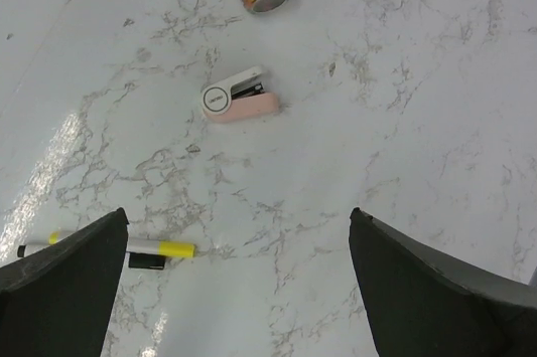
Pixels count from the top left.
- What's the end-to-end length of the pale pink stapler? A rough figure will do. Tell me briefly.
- Estimated 57 mm.
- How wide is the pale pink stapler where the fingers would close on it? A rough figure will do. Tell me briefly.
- Approximately 37 mm.
